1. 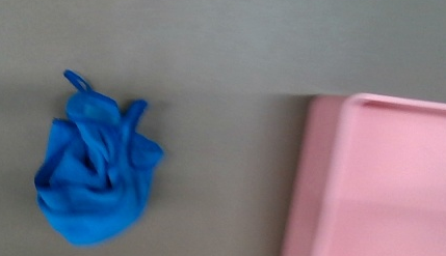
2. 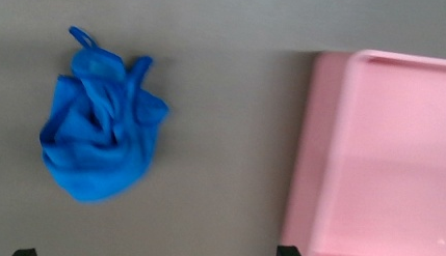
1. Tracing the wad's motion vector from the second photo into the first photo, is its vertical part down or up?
down
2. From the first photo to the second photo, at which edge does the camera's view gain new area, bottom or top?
bottom
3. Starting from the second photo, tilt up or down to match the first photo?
up
